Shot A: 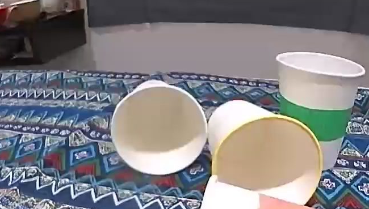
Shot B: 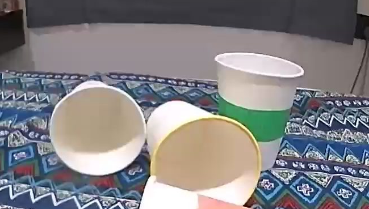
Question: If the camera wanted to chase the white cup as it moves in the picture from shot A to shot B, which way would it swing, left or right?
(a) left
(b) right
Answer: (a)

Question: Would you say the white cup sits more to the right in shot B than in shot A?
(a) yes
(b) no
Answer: (b)

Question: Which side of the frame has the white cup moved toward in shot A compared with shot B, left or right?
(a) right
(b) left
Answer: (a)

